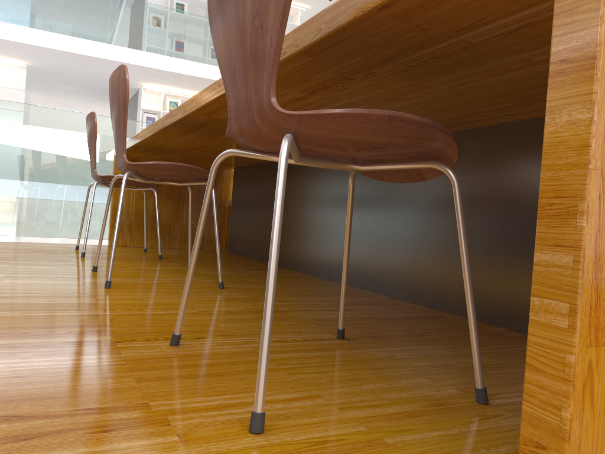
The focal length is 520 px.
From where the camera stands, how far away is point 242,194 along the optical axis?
3.26 metres

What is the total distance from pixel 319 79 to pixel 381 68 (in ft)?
0.53

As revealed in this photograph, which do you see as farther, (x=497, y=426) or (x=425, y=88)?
(x=425, y=88)

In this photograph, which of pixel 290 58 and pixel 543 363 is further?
pixel 290 58

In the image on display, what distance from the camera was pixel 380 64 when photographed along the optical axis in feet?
3.28

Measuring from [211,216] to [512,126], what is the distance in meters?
2.42

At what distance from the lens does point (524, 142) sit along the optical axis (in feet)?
4.54

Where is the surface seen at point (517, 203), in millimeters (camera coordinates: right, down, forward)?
(570, -63, 1390)

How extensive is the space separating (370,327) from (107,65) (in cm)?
771

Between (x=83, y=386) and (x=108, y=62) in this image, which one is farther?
(x=108, y=62)

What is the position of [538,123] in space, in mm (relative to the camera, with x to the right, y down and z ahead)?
(606, -266, 1346)

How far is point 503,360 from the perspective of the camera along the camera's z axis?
1044 mm

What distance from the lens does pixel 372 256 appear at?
77.5 inches

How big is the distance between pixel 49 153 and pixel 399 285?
7.60ft

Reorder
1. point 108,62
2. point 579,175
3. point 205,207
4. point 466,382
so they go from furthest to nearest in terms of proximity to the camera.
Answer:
point 108,62 > point 205,207 > point 466,382 > point 579,175

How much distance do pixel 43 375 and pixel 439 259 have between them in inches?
47.4

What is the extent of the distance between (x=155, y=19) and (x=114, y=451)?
833cm

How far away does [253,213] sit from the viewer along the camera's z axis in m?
3.07

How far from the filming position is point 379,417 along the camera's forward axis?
0.69 meters

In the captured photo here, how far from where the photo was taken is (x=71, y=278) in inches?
68.2

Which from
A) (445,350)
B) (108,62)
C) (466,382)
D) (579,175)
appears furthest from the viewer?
(108,62)

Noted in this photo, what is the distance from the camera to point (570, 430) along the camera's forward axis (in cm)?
44

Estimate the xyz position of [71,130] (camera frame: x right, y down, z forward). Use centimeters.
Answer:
(-139, -58, 315)
